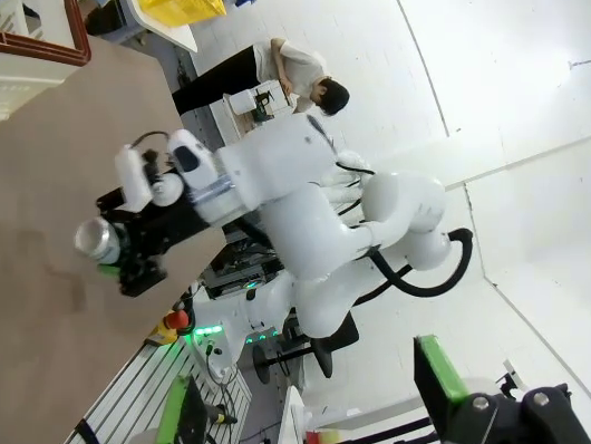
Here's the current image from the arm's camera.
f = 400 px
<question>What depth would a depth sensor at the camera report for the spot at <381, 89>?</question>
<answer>4.01 m</answer>
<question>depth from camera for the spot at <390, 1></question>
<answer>3.66 m</answer>
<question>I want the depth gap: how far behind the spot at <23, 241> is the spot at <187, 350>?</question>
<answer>0.56 m</answer>
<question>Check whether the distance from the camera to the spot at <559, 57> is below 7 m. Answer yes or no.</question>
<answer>yes</answer>
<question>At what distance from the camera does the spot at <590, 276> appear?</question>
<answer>3.39 m</answer>
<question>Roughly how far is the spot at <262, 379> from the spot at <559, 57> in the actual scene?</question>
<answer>4.48 m</answer>
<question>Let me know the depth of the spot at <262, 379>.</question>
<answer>3.41 m</answer>
